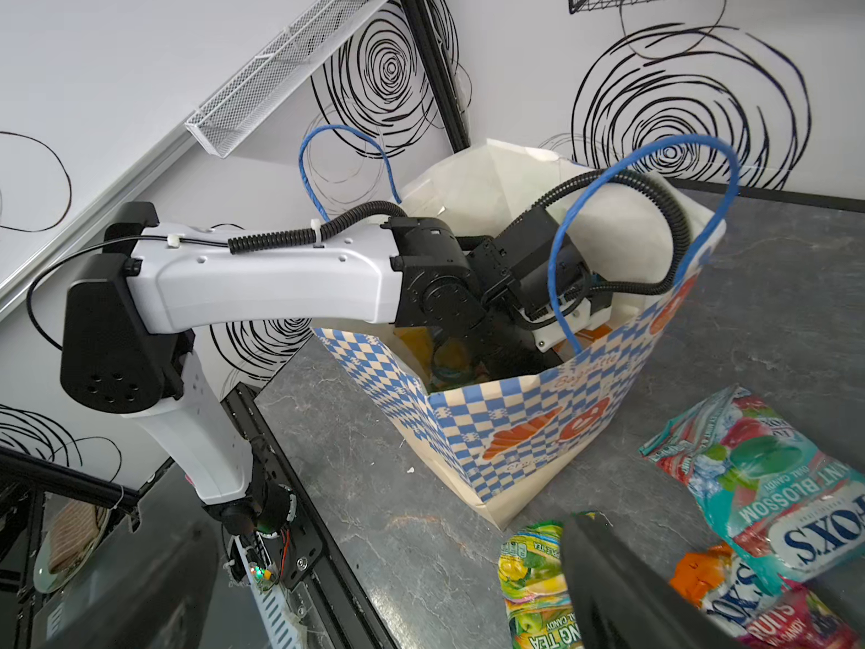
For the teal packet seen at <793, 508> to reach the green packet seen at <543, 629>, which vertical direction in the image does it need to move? down
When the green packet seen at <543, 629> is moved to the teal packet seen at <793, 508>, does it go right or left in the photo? right
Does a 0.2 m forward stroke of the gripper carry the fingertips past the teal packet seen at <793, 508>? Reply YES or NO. YES.
